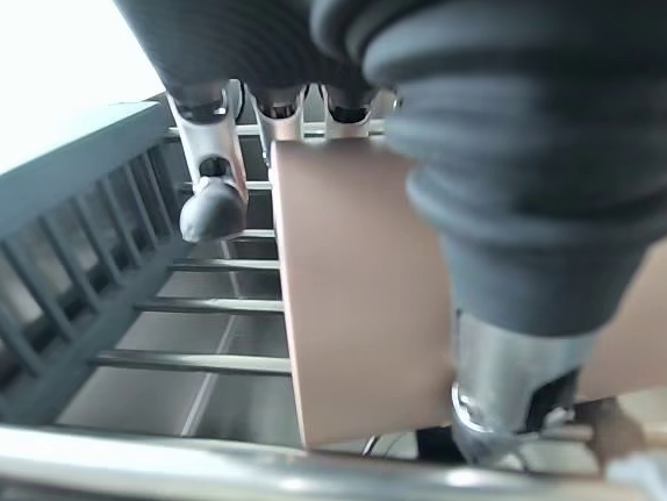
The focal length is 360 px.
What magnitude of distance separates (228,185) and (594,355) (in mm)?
124

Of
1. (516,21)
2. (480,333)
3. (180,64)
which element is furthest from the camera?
(180,64)

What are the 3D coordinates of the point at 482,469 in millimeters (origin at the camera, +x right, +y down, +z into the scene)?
(28, 41, 65)

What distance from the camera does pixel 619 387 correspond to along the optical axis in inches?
3.94

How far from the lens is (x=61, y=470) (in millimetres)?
68

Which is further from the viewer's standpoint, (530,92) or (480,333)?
(480,333)

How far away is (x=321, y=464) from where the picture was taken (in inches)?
2.73

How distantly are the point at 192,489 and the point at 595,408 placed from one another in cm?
10.7

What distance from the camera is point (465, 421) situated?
0.255 feet

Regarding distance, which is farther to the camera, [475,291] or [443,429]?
[443,429]

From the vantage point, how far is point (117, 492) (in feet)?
0.221

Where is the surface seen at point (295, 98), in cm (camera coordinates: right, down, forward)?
(-1.3, -5.2, 12.6)

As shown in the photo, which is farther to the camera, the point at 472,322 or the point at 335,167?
the point at 335,167

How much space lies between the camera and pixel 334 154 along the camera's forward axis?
0.105 m

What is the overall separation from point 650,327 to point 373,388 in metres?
0.077

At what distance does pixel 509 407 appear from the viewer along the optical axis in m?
0.069

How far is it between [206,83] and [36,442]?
89 millimetres

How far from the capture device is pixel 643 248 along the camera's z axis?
0.051m

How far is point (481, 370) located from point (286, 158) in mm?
74

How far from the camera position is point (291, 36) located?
0.248 feet

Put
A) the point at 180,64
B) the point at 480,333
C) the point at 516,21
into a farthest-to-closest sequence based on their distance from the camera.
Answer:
the point at 180,64, the point at 480,333, the point at 516,21

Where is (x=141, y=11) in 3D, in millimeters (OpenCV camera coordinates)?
(-37, -46, 72)

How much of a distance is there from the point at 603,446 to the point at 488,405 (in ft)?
0.101
